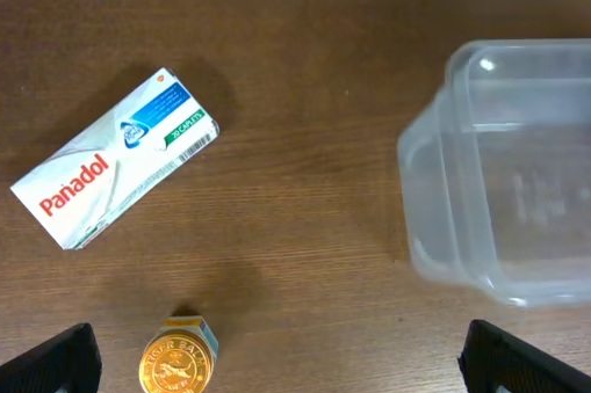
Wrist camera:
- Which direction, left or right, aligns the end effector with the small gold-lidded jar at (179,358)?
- Confirmed: left.
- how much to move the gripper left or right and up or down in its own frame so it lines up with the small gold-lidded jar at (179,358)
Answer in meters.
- Go 0.056 m to the left and 0.090 m down.
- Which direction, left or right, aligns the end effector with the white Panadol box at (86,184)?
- Confirmed: left.
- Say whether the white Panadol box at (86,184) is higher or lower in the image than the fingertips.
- In the image, the white Panadol box at (86,184) appears higher than the fingertips.
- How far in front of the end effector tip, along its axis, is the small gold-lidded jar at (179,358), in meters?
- Around 0.076 m to go.
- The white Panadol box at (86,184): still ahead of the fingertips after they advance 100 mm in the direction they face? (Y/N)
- Y.
